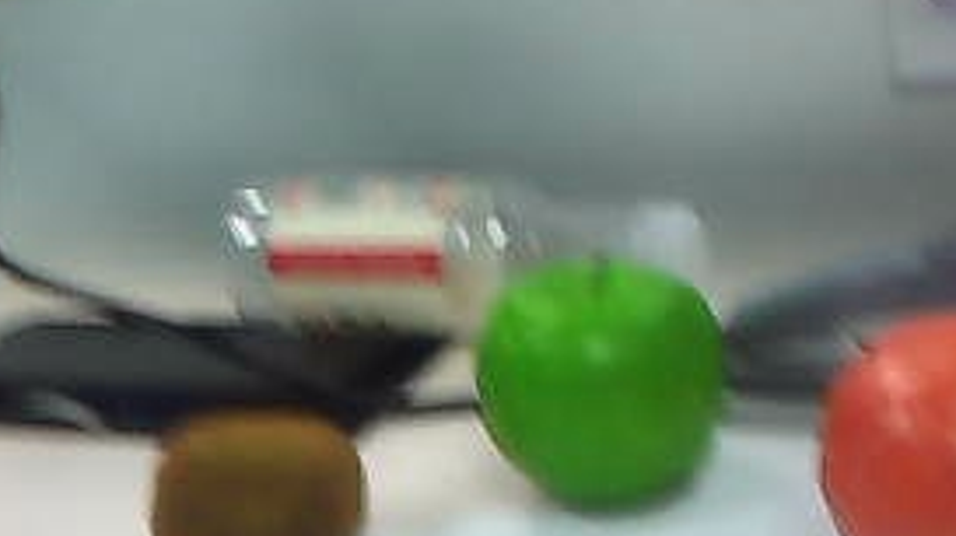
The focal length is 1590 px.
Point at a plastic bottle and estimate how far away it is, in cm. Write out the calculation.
Location: (407, 250)
Opposite edges: (232, 257), (705, 257)
Apparent size = 705 - 232 = 473 px
Physical size ≈ 20.5 cm
Depth = focal length × physical size / apparent size = 1590 × 20.5 / 473 = 68.9 cm
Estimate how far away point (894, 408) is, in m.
0.405
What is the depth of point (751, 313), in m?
0.556
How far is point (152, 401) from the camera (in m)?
0.669
